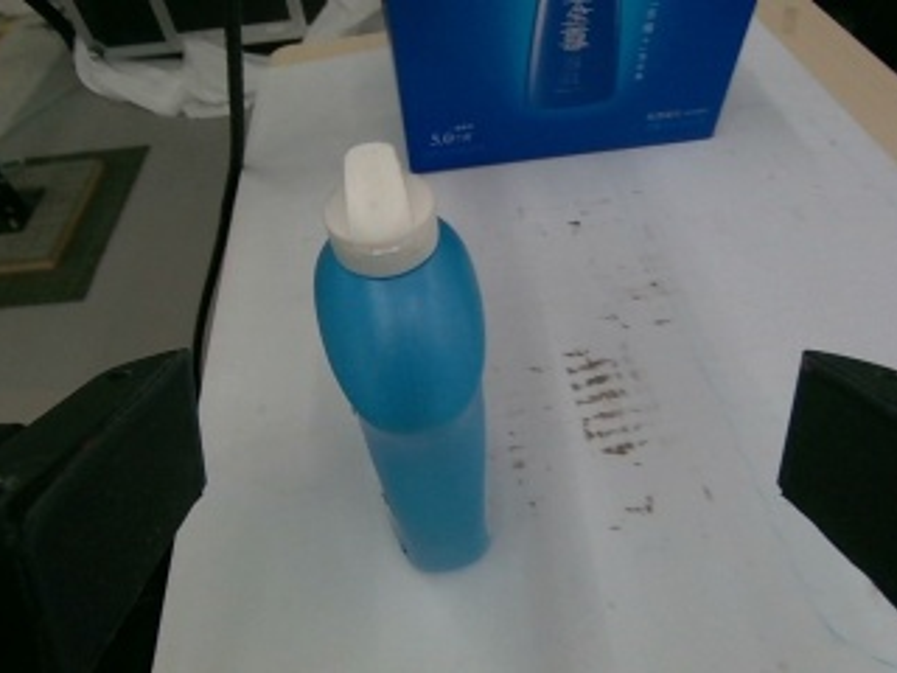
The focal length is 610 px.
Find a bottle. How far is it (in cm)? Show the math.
Location: (399, 307)
Endpoints: (333, 375), (483, 337)
Apparent size = sqrt((483 - 333)^2 + (375 - 337)^2) = 155 px
Actual size: about 4.7 cm
Distance = focal length * actual size / apparent size = 610 * 4.7 / 155 = 18.5 cm
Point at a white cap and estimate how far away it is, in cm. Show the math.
Location: (382, 222)
Endpoints: (381, 144), (381, 276)
Apparent size = 276 - 144 = 132 px
Actual size: about 3.8 cm
Distance = focal length * actual size / apparent size = 610 * 3.8 / 132 = 17.6 cm
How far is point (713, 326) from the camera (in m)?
0.37
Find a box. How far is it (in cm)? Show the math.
Location: (536, 77)
Endpoints: (399, 85), (727, 85)
Apparent size = 727 - 399 = 328 px
Actual size: about 24.3 cm
Distance = focal length * actual size / apparent size = 610 * 24.3 / 328 = 45.2 cm
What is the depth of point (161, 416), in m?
0.08
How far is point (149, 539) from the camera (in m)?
0.08
